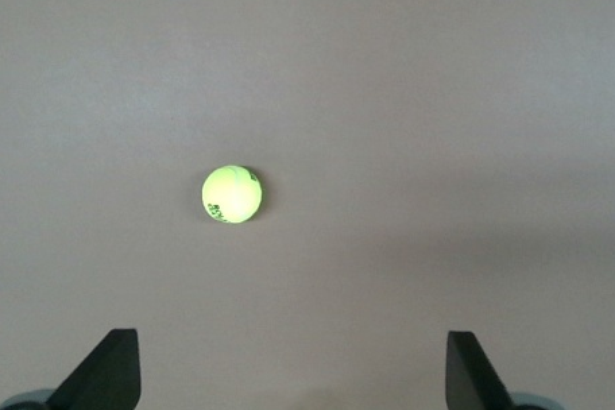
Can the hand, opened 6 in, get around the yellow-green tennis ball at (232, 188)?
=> Yep.
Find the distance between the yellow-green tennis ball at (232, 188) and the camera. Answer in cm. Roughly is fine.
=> 59 cm.
